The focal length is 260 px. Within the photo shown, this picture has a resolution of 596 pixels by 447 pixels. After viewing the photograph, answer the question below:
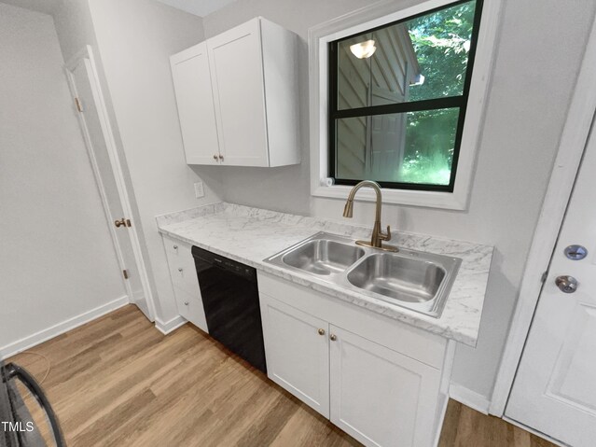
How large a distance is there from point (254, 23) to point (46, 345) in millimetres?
2755

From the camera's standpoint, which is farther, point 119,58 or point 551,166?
point 119,58

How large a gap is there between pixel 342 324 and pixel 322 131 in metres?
1.14

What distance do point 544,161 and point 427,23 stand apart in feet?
2.87

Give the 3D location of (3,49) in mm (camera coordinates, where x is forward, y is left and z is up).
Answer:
(1657, 1891, 1112)

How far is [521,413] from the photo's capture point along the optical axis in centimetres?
131

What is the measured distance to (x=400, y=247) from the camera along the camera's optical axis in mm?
1398

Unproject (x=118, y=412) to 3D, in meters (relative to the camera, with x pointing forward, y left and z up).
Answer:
(1.49, 1.03, -1.09)

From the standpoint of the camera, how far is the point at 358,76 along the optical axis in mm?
1646

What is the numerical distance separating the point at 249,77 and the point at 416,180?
1.10 m

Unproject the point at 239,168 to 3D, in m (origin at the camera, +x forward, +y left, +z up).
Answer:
(2.12, 0.48, 0.45)

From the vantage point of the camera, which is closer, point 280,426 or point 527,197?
point 527,197

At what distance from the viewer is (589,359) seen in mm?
1095

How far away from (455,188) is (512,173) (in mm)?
217

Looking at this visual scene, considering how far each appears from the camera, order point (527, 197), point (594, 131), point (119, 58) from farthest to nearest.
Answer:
point (119, 58) > point (527, 197) > point (594, 131)

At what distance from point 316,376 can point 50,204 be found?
90.2 inches

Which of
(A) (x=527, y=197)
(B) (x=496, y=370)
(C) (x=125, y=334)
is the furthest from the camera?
(C) (x=125, y=334)

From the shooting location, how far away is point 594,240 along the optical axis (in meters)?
0.99

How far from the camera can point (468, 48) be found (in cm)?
119

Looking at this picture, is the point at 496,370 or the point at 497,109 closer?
the point at 497,109

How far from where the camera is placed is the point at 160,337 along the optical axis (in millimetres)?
2068

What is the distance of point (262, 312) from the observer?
142 centimetres

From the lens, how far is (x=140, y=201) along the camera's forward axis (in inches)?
71.1
